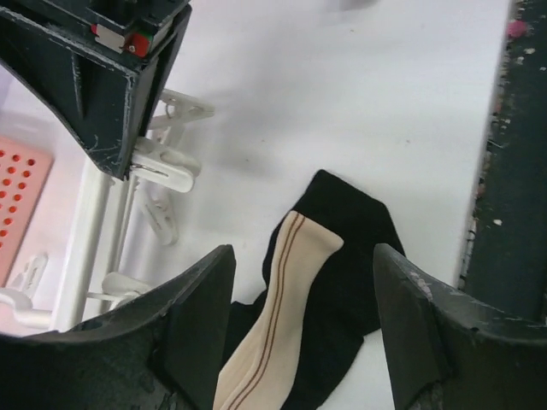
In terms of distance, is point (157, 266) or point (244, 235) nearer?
point (244, 235)

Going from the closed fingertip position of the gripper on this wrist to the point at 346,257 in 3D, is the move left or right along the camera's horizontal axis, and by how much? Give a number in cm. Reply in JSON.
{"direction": "right", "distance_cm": 3.4}

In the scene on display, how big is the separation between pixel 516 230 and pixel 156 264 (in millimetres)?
280

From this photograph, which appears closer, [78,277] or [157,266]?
[78,277]

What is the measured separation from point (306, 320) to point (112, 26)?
0.181 metres

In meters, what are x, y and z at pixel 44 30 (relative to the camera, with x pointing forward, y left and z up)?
(0.137, 0.080, 0.061)

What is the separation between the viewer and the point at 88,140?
0.187 meters

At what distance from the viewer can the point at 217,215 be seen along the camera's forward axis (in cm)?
30.9

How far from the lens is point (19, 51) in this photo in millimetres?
159

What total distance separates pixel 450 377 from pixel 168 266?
0.950ft

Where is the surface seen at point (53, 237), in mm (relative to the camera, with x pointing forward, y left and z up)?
(444, 249, -38)

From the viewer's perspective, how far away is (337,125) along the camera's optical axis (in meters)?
0.264

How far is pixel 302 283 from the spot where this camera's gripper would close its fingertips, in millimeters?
63

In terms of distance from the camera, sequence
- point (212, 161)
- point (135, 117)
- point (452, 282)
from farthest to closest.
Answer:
point (212, 161), point (452, 282), point (135, 117)

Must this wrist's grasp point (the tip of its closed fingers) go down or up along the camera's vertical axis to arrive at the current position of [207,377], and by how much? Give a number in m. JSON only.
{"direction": "down", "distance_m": 0.031}

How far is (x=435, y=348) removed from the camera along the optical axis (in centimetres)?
7.3

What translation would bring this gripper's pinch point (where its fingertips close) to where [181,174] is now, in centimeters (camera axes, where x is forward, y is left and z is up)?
(5.6, 6.2, 3.6)

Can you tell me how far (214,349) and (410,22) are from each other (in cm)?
24.7

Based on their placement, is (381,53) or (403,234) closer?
(403,234)

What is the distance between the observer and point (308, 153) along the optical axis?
0.894 feet

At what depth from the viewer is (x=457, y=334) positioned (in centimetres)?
6.3

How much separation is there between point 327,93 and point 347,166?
63 mm

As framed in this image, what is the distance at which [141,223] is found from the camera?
0.362 m

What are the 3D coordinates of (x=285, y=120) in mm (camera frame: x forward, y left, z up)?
(292, -10, 66)

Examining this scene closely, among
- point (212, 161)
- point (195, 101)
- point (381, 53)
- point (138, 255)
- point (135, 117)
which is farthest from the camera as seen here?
point (138, 255)

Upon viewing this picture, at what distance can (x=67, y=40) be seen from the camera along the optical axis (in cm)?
13.8

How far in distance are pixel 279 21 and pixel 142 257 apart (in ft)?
0.800
